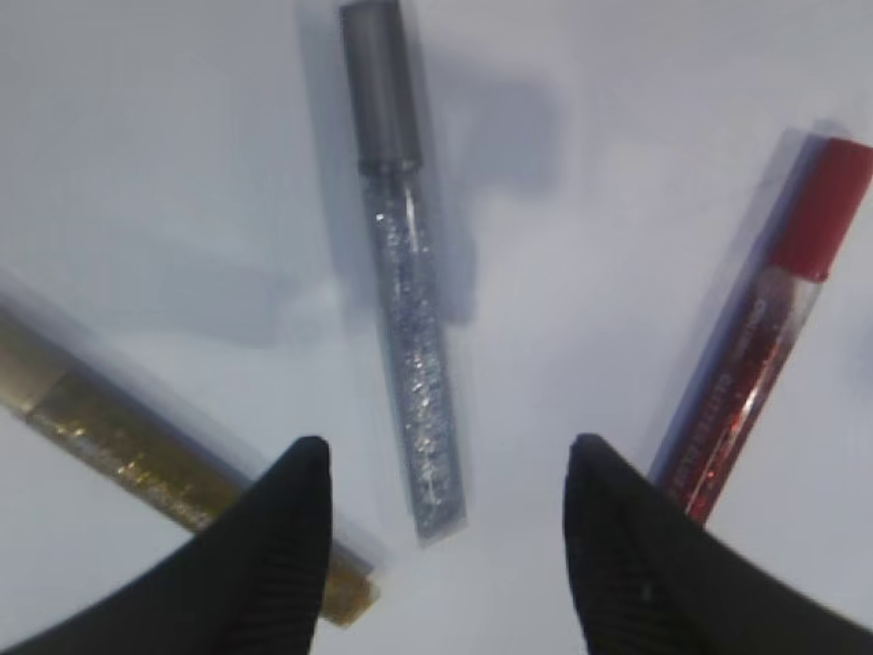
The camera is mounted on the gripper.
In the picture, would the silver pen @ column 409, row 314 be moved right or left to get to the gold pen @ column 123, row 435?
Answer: left
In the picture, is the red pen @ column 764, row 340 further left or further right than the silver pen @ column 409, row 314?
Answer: right
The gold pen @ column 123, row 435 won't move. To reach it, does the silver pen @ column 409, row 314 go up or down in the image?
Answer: down
